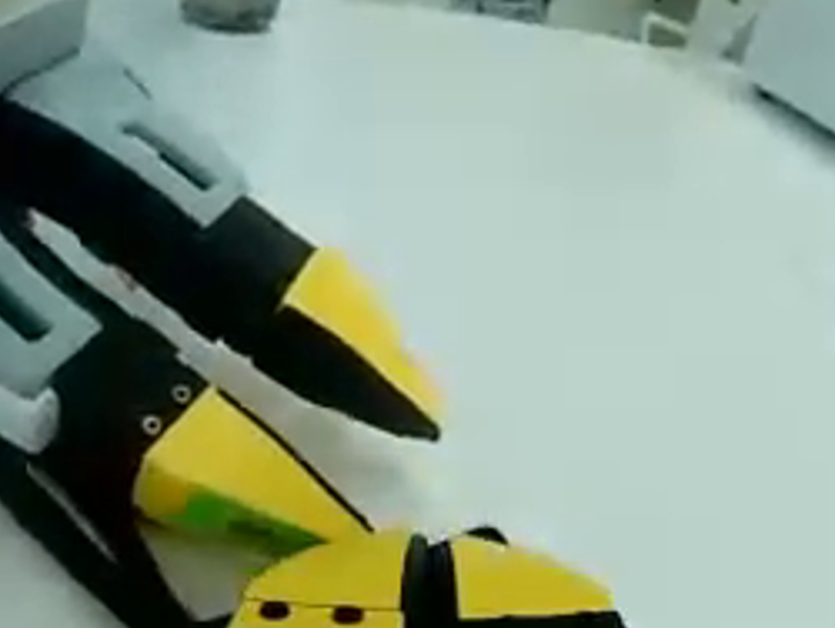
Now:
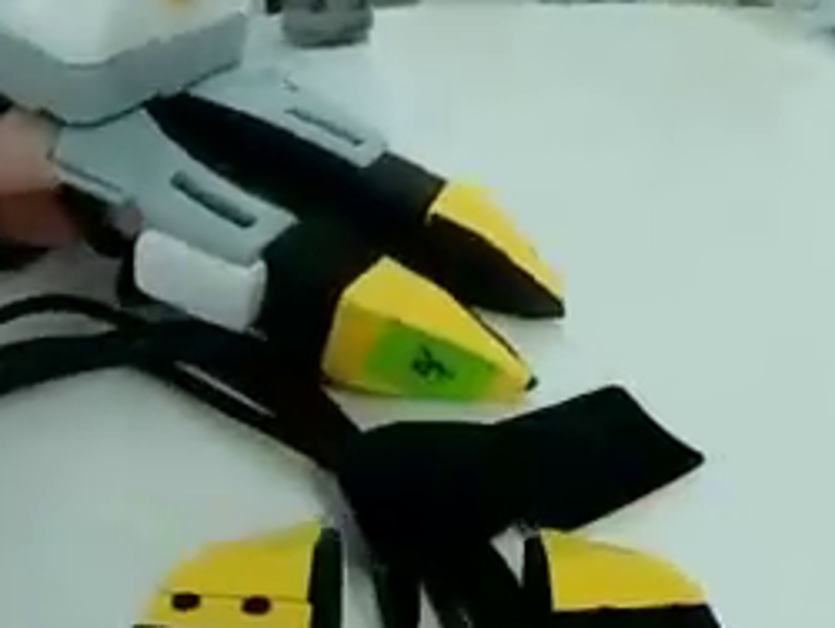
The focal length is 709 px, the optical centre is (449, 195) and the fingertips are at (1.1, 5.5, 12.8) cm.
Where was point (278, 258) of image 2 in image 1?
[73, 385]
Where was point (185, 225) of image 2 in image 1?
out of view
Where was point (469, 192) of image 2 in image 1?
[337, 265]
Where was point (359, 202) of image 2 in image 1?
[197, 273]
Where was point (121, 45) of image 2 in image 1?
out of view
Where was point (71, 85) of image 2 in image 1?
out of view
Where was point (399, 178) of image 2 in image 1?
[250, 242]
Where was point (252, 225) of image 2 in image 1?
[43, 337]
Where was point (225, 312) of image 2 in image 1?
[12, 432]
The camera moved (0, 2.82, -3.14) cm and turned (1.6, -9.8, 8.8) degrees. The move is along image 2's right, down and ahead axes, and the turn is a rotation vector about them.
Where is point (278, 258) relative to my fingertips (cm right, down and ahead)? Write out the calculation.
In image 1: (73, 385)
Lens distortion: too large to triangulate
Depth ~ 16.1 cm
Right of the camera = (x - centre x) * depth / focal length = (278 - 449) * 16.1 / 709 = -3.9 cm
Down from the camera = (y - centre y) * depth / focal length = (258 - 195) * 16.1 / 709 = 1.4 cm
From the fingertips = (right, down, depth) - fingertips = (-3.9, 1.4, 16.1) - (1.1, 5.5, 12.8) = (-5.0, -4.1, 3.3) cm
If I closed now, would that point be between the fingertips? no
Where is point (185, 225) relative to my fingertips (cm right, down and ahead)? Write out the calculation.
In image 1: out of view, so can't triangulate
Depth ~ 16.0 cm
Right of the camera ~ -6.3 cm
Down from the camera ~ 0.7 cm
From the fingertips = (right, down, depth) - fingertips = (-6.3, 0.7, 16.0) - (1.1, 5.5, 12.8) = (-7.4, -4.8, 3.2) cm
If I closed now, would that point be between the fingertips? no
